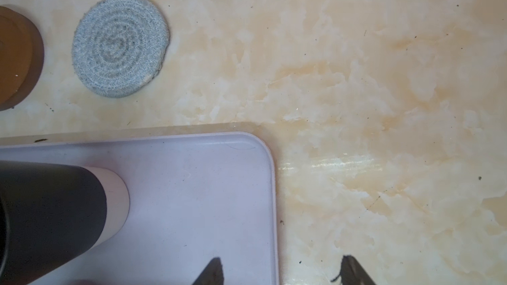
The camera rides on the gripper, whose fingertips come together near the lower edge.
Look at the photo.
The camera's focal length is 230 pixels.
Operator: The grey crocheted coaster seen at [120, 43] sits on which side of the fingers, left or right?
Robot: Left, I think.
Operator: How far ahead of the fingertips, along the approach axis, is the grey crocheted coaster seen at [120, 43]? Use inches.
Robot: Still 7.7 in.
